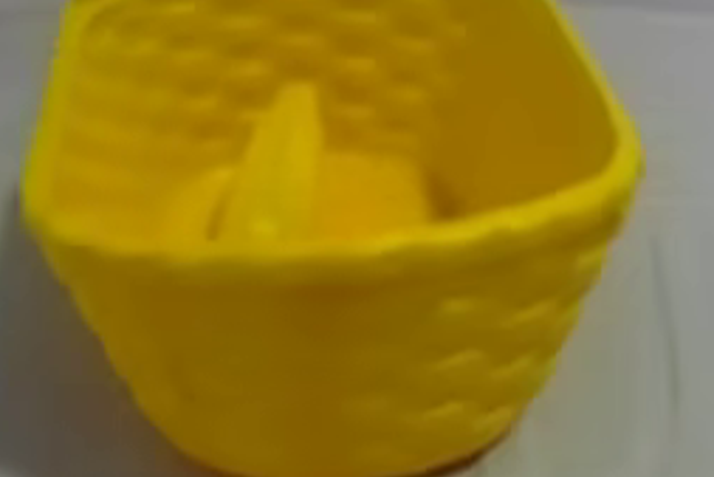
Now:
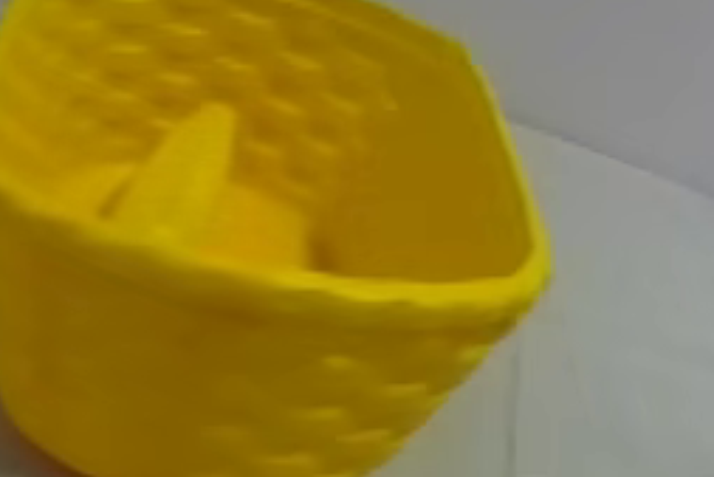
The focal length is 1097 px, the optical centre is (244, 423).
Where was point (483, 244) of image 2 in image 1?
[576, 144]
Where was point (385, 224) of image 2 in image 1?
[487, 150]
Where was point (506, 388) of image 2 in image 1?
[653, 275]
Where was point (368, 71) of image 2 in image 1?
[425, 7]
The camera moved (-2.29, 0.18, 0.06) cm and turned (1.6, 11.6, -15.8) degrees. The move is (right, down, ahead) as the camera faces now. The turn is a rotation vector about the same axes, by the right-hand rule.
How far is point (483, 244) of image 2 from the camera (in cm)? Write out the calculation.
Match in image 1: (576, 144)
Lens distortion: too large to triangulate
Depth by eye ≈ 37.1 cm
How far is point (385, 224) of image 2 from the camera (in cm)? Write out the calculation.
Match in image 1: (487, 150)
Lens distortion: too large to triangulate
Depth by eye ≈ 46.8 cm
